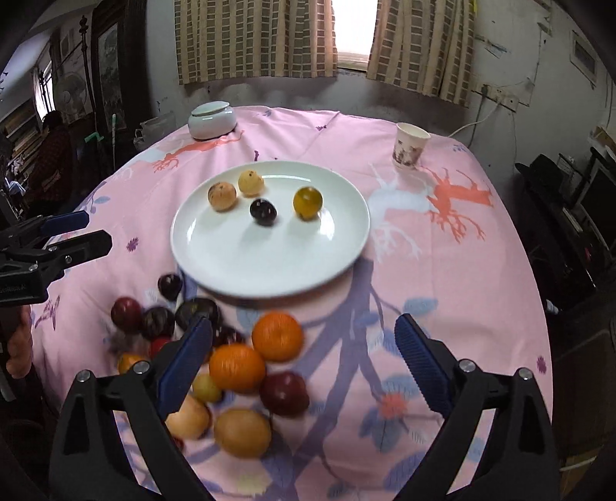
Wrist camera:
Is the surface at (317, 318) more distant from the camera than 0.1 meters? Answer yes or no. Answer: Yes.
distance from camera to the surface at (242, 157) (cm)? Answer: 45.9 centimeters.
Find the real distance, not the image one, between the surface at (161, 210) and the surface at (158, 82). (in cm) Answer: 152.6 centimeters.
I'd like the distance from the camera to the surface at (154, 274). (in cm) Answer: 25.9 centimeters.
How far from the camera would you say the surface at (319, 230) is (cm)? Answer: 30.3 centimeters.
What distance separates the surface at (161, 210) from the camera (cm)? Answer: 34.5 centimeters.
